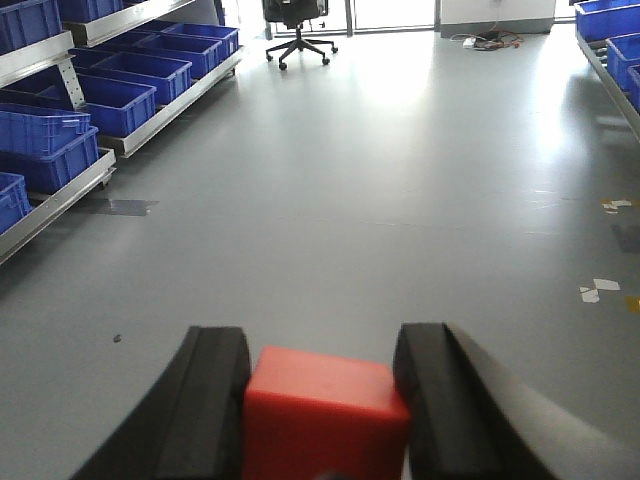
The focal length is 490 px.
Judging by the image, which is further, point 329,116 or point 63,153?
point 329,116

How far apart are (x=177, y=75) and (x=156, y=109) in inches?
10.01

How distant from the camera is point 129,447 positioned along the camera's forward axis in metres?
0.08

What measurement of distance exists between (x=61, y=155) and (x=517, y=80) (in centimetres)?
274.3

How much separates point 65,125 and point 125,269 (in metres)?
0.66

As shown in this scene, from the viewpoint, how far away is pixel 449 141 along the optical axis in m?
2.60

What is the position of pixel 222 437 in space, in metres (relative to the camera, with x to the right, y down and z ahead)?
(-0.016, 0.036, 0.082)

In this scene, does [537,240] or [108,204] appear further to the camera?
[108,204]

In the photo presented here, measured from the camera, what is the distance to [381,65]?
3912 mm

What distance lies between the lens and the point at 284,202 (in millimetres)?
2241

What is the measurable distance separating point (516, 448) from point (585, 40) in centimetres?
371.1

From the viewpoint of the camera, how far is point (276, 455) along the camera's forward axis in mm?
101

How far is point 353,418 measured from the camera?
0.10m

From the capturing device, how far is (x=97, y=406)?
138.7 cm

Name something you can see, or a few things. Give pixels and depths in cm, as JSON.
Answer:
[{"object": "floor", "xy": [400, 200], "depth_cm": 214.4}, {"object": "red cube", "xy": [325, 414], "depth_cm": 9.8}]

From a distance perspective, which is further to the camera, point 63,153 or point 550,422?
point 63,153

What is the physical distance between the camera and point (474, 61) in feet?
12.27

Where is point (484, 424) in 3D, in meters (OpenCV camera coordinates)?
(0.028, 0.035, 0.086)
